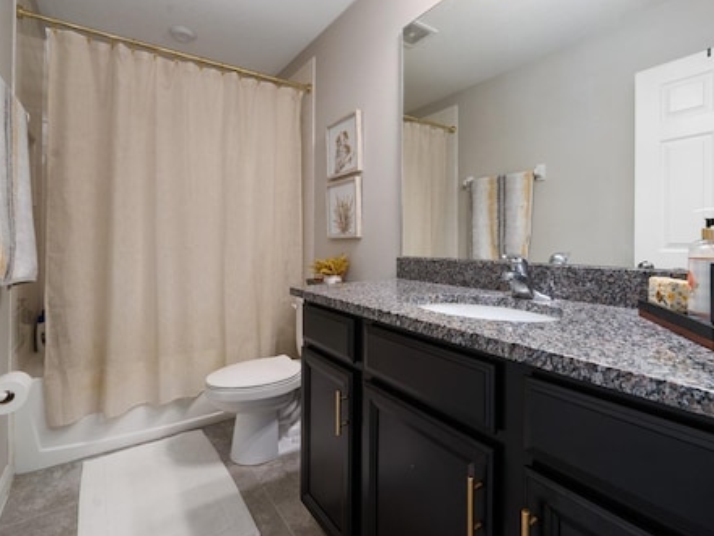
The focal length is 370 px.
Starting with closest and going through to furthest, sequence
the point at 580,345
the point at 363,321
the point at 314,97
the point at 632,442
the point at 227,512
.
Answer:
the point at 632,442 → the point at 580,345 → the point at 363,321 → the point at 227,512 → the point at 314,97

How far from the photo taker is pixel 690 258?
2.42ft

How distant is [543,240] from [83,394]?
2.14 m

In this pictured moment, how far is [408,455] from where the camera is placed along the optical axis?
0.89 m

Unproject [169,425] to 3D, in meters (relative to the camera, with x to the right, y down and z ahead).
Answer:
(-1.02, 0.85, 2.03)

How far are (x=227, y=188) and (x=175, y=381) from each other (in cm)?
110

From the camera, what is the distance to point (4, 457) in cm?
155

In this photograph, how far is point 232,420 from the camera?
2.19m

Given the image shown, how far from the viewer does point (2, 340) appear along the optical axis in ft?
4.95

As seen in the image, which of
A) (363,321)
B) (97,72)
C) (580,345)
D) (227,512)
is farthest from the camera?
(97,72)

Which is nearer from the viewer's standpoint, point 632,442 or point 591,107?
point 632,442

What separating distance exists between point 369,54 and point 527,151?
1.04 m

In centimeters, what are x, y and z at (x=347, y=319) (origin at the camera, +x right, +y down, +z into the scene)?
(-3, 15, 109)

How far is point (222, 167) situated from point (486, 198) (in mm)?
1496

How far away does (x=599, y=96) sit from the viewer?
1043 mm

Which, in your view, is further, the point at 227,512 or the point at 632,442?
the point at 227,512

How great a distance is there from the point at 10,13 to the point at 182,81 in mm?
695

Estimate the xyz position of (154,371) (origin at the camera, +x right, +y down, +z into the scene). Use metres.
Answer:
(-1.07, 0.54, 1.97)

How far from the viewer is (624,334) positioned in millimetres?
691

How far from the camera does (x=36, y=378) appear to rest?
5.71 feet

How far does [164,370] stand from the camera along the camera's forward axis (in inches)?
77.3

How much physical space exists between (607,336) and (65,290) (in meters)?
2.13
